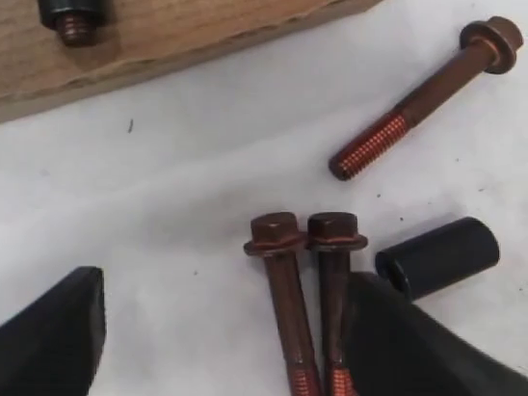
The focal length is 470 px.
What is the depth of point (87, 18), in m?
0.13
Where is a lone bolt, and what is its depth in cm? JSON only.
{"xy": [428, 99], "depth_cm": 15.4}
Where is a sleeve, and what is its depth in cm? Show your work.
Location: (436, 253)
Endpoints: (427, 232), (448, 285)
Size in pixels = sqrt((448 - 427)**2 + (285 - 232)**2) = 57 px
Physical size ~ 1.7 cm
Distance = focal length * physical size / size in pixels = 470 * 1.7 / 57 = 14.0 cm
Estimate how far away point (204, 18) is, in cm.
15.0
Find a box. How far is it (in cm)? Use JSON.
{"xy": [200, 22], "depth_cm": 14.9}
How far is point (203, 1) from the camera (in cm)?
15.0
